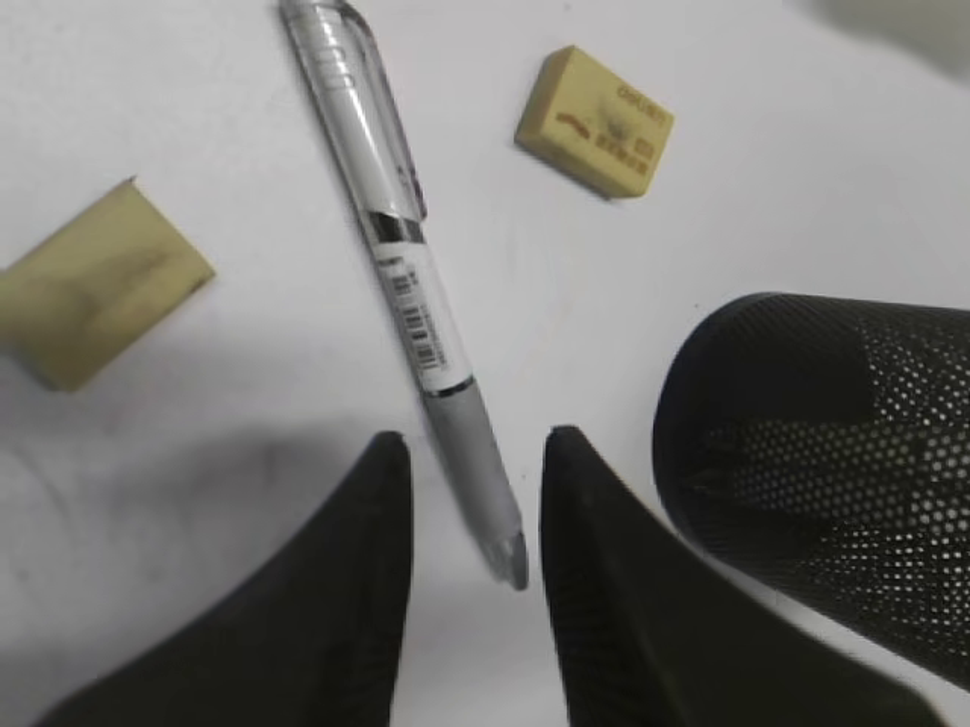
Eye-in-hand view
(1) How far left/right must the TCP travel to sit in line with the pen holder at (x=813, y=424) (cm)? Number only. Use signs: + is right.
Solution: +6.6
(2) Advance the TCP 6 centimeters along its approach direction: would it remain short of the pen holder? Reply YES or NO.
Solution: NO
